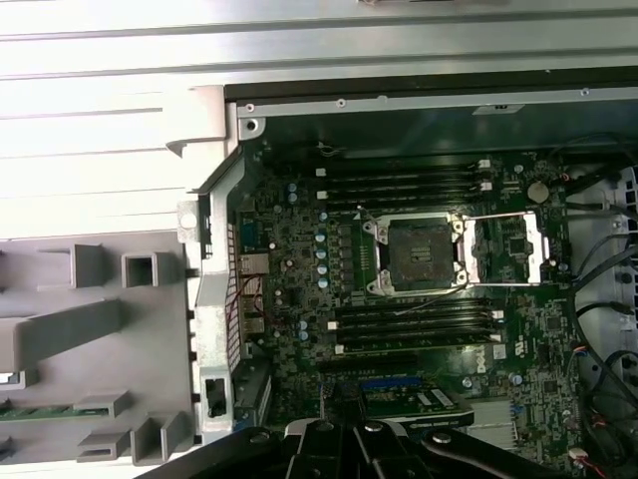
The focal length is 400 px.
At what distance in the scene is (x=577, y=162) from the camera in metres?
0.385

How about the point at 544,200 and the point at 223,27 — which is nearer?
the point at 544,200

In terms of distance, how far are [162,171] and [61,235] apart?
11.5 cm

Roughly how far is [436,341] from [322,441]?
283mm

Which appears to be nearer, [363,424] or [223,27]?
[363,424]

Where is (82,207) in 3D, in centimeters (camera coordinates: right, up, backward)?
(-22.7, 3.5, -37.9)

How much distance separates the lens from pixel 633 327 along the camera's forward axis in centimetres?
37.6

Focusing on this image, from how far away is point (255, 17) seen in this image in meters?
0.389

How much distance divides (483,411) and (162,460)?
283 mm

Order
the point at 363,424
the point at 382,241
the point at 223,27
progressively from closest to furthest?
the point at 363,424
the point at 382,241
the point at 223,27

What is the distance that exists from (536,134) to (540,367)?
21.2 centimetres

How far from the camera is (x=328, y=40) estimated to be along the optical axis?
39.0 cm

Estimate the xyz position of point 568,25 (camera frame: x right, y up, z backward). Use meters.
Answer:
(0.255, 0.221, -0.396)

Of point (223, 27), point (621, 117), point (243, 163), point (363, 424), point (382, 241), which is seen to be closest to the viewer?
point (363, 424)

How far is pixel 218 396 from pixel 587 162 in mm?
399

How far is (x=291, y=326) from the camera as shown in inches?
14.13

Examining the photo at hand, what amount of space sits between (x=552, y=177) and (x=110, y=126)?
1.402 ft

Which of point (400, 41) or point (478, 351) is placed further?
point (400, 41)

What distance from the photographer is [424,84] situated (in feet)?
0.707

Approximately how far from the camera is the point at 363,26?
39.2 cm

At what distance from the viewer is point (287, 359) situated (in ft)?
1.176

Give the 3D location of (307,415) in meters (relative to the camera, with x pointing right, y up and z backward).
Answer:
(-0.008, -0.153, -0.352)

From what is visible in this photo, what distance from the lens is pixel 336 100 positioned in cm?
21.5
